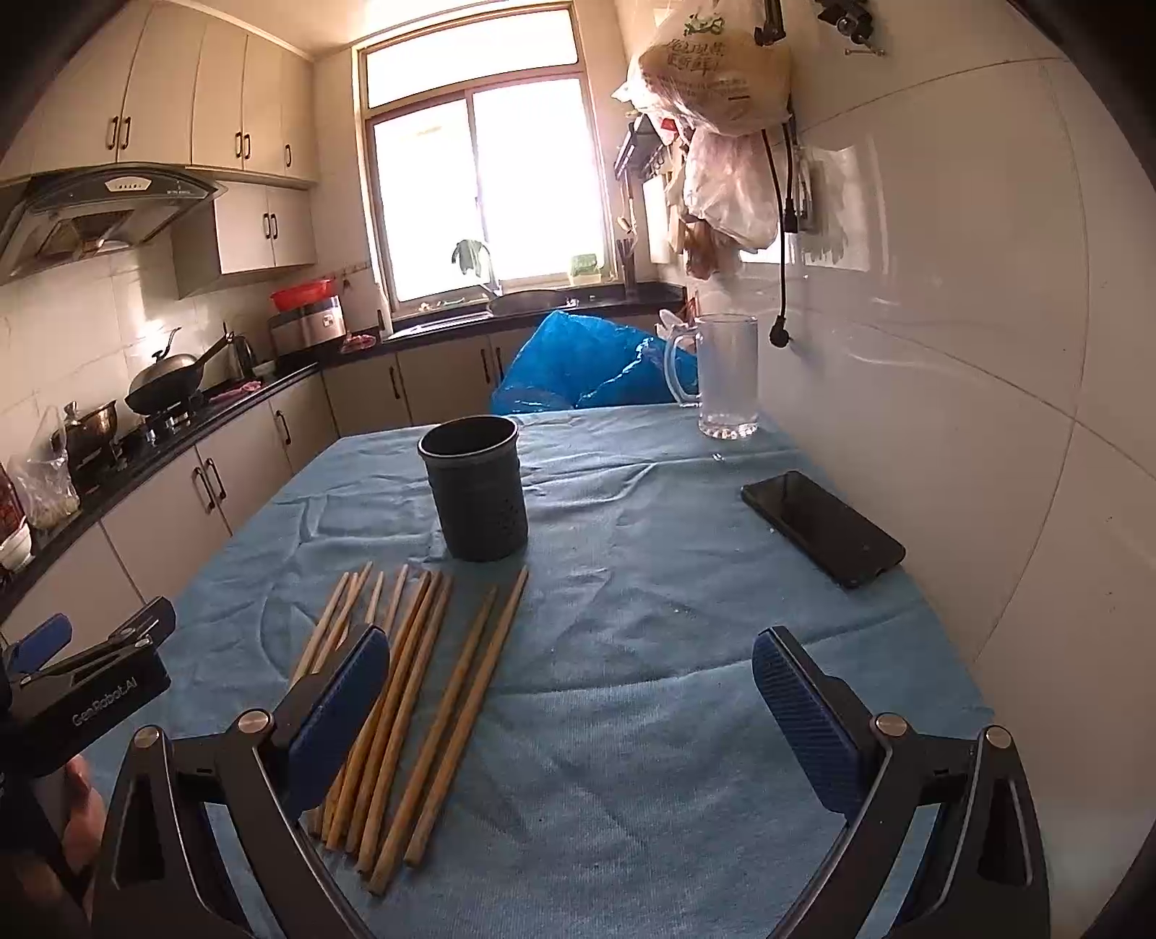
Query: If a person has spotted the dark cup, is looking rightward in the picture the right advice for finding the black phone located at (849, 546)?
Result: yes
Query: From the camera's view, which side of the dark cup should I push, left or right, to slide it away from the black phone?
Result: right
